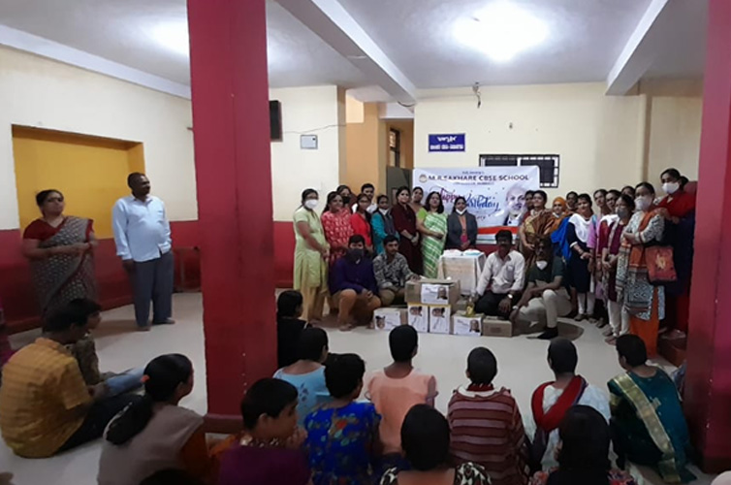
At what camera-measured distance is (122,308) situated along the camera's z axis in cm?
565

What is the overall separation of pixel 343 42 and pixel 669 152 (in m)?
4.66

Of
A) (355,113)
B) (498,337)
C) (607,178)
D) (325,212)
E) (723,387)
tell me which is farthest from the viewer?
(355,113)

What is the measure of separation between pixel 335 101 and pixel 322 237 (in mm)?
2588

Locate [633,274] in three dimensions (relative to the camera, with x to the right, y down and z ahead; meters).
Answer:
(2.03, 0.25, 3.63)

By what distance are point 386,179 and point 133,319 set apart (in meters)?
5.28

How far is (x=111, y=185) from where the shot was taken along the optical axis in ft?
19.8

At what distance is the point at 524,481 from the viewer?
190cm

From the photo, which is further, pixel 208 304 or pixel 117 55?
pixel 117 55

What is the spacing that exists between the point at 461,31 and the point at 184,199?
4.52 metres

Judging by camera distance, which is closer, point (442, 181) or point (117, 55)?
point (117, 55)

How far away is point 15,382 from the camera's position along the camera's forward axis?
227 cm

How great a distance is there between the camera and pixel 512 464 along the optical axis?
73.1 inches

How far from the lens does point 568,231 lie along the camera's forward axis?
4988 mm

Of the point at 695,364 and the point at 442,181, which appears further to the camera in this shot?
the point at 442,181

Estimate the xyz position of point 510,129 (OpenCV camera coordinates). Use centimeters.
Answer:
(209, -163, 691)

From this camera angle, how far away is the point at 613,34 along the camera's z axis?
15.3 feet

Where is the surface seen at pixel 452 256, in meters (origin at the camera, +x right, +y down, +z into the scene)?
(0.99, 0.16, 5.48)

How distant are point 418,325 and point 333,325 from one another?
89cm

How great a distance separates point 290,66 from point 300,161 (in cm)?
144

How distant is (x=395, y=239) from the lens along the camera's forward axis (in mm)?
4984

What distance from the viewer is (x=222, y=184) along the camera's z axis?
2.44m

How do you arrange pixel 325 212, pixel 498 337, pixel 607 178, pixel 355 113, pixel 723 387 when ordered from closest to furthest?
pixel 723 387, pixel 498 337, pixel 325 212, pixel 607 178, pixel 355 113
